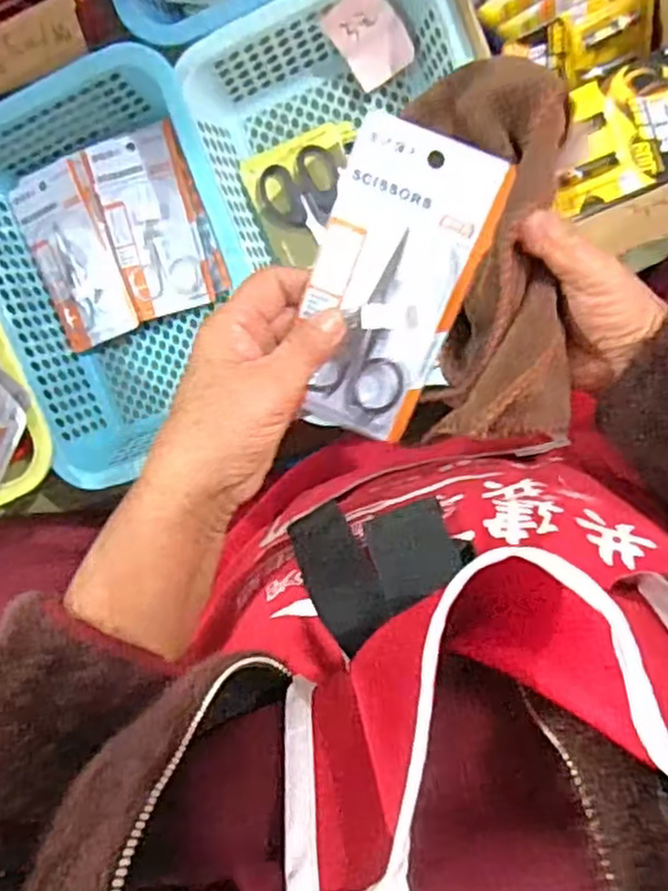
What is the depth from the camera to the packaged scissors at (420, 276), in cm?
36.2
